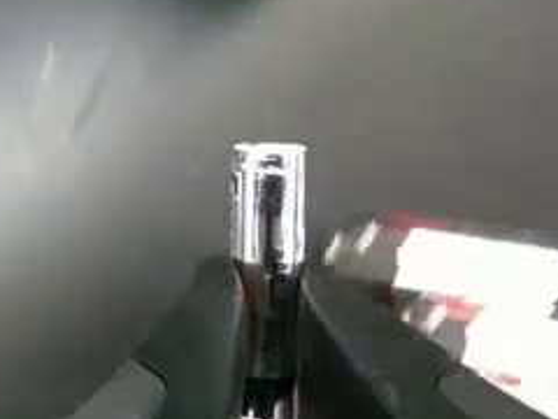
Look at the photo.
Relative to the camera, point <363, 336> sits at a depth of 8.1 centimeters.
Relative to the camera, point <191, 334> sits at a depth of 8.0 centimeters.
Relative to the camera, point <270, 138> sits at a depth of 17.0 centimeters.
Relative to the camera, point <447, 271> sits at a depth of 17.1 centimeters.
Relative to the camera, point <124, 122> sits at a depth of 16.2 centimeters.
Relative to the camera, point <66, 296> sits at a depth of 15.6 centimeters.
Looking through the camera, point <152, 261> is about 16.1 centimeters away.
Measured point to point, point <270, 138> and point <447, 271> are 4.8 centimeters apart.
